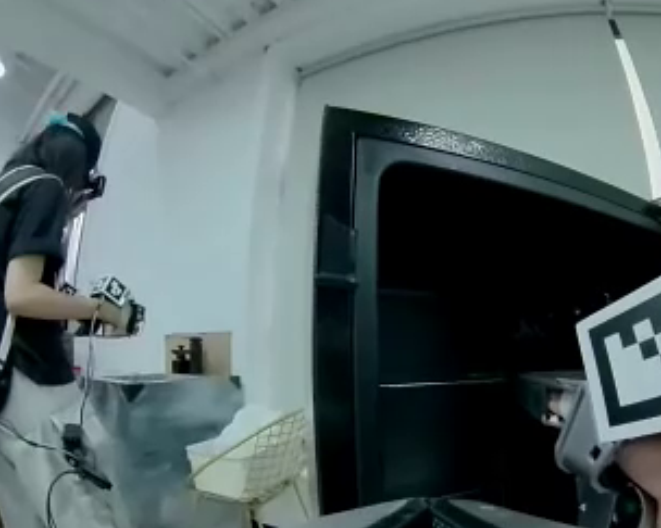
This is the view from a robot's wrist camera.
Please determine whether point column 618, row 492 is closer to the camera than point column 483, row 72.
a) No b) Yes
b
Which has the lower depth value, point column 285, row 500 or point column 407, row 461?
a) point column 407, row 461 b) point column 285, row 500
a
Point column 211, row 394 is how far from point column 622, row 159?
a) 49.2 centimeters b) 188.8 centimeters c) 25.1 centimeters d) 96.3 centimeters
b
